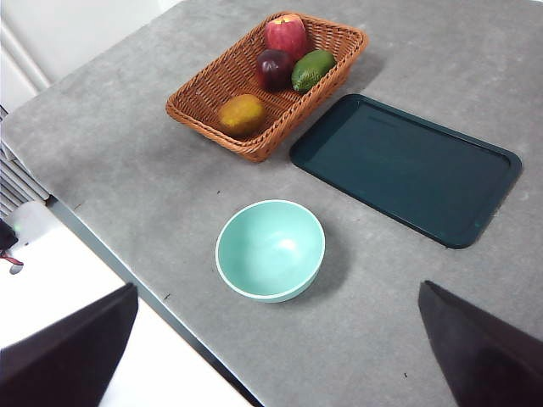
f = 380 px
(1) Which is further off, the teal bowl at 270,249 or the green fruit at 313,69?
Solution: The more distant is the green fruit.
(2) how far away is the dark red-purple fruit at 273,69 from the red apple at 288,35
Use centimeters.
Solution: 6.8 centimeters
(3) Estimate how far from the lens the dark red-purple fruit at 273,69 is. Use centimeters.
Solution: 58.1 centimeters, roughly.
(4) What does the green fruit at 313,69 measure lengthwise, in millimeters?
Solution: Best guess, 74 millimeters.
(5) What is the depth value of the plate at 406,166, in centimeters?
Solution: 50.3 centimeters, roughly.
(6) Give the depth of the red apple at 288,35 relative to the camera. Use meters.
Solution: Looks like 0.603 meters.
